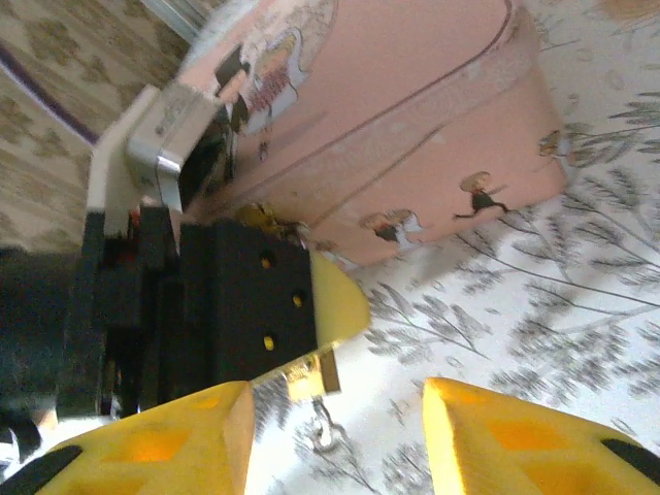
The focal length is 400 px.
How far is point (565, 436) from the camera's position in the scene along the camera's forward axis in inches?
2.51

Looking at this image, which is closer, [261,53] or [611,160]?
[611,160]

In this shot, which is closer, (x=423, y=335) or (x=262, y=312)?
(x=262, y=312)

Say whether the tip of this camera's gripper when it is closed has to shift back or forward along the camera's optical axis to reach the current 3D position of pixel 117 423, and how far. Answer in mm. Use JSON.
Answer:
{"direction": "back", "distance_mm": 22}

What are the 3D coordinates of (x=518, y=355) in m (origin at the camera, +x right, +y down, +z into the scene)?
(0.073, 0.043, 0.158)

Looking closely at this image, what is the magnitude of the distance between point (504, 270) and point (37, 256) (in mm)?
182

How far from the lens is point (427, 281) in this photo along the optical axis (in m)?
0.198

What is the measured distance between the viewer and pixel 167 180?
0.161 m

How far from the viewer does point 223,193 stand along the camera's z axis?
18.3cm

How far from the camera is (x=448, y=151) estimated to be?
0.490 ft

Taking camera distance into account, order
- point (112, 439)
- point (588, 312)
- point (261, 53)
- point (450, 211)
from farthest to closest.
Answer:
point (261, 53) → point (450, 211) → point (588, 312) → point (112, 439)

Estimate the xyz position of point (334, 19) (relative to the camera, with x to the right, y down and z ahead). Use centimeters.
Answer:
(0.1, -10.7, 18.8)

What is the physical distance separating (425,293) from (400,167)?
69mm

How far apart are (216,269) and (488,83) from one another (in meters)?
0.106

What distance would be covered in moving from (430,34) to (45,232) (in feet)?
2.193

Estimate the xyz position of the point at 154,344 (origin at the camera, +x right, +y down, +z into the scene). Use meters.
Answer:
(-0.054, 0.030, 0.122)

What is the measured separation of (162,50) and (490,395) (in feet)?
2.685

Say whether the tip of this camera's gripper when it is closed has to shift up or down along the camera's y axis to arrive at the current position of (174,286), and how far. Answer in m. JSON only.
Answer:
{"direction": "up", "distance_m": 0.023}

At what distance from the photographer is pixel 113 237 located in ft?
0.398

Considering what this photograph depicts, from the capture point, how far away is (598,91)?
18.3 centimetres

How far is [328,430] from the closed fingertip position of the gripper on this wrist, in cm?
11.7

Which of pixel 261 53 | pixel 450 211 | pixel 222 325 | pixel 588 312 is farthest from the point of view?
pixel 261 53

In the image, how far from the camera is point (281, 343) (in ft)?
0.431

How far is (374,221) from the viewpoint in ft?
0.612

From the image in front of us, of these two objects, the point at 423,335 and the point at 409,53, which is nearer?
the point at 409,53

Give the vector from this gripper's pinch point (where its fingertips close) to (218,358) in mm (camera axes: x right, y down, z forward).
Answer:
(-36, -2, 30)

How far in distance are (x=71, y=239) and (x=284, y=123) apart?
0.603 metres
